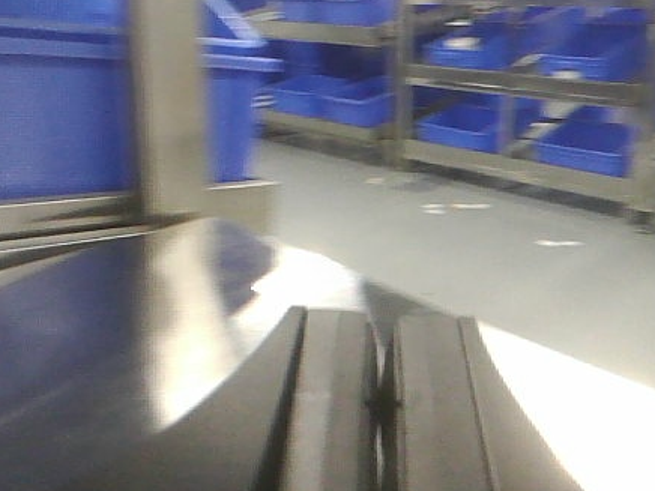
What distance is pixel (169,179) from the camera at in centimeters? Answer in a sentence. Pixel (169,179) sits about 73.8 cm away.
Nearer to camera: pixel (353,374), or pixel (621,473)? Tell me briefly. Going with pixel (353,374).
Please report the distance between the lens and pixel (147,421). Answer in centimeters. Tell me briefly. Around 43.0 cm.
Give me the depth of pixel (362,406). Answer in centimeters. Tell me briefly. Roughly 9.6 cm.
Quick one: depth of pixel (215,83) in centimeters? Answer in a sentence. The camera is 83.3 cm from pixel (215,83).
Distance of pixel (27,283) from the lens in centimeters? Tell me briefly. Depth: 63.3 cm.
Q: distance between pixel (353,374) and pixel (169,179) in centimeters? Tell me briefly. approx 66.1 cm
